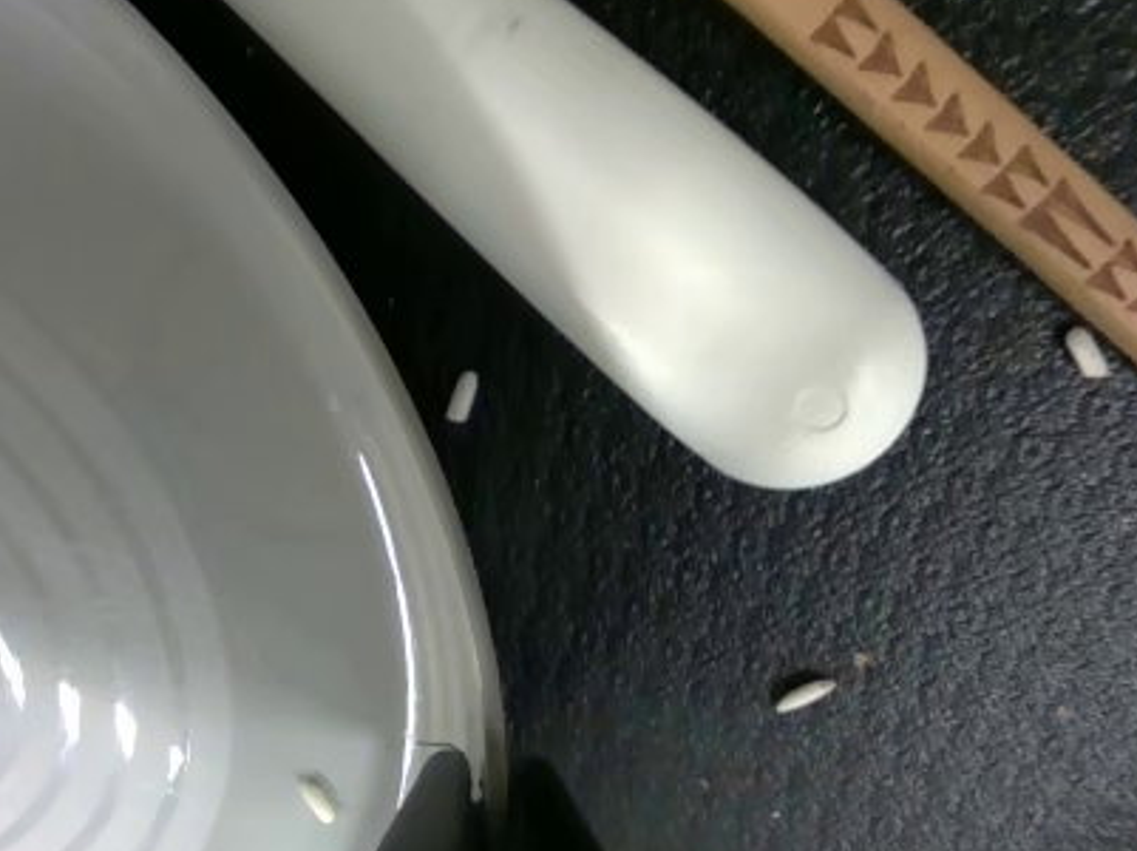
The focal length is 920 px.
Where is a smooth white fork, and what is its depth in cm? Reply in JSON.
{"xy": [639, 242], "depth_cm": 7.9}
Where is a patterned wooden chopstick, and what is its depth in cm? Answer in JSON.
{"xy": [1090, 242], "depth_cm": 7.8}
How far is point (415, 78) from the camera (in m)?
0.077
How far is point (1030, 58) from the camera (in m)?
0.074
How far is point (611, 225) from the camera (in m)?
0.079
